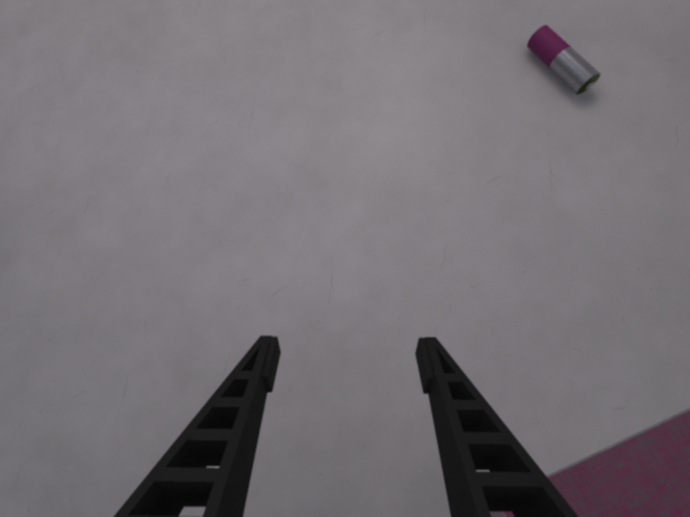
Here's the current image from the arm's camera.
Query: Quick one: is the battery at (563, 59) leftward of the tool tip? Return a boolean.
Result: False
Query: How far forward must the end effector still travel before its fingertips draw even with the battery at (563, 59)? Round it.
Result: ~16 centimetres
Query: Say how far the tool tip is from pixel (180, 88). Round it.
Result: ~28 centimetres
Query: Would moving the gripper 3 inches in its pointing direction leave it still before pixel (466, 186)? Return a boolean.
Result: True
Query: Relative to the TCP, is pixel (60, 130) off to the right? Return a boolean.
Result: False
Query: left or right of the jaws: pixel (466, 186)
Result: Right
